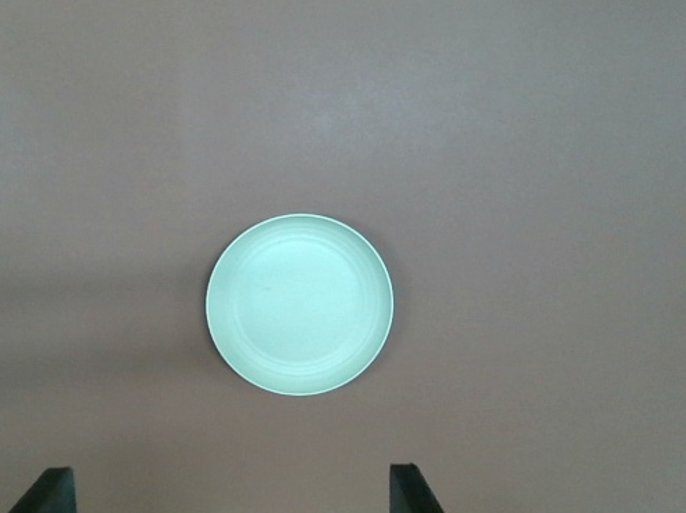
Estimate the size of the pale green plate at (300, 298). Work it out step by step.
Real size: about 22.4 cm
Edges: (234, 369), (364, 240)
Apparent size = sqrt((364 - 234)^2 + (369 - 240)^2) = 183 px
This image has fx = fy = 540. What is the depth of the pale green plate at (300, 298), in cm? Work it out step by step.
Depth = focal length * real size / apparent size = 540 * 22.4 / 183 = 66.1 cm
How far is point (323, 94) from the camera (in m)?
0.62
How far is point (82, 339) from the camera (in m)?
0.69
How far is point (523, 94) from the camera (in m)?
0.61
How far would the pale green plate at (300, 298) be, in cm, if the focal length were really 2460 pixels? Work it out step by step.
Depth = focal length * real size / apparent size = 2460 * 22.4 / 183 = 301.1 cm
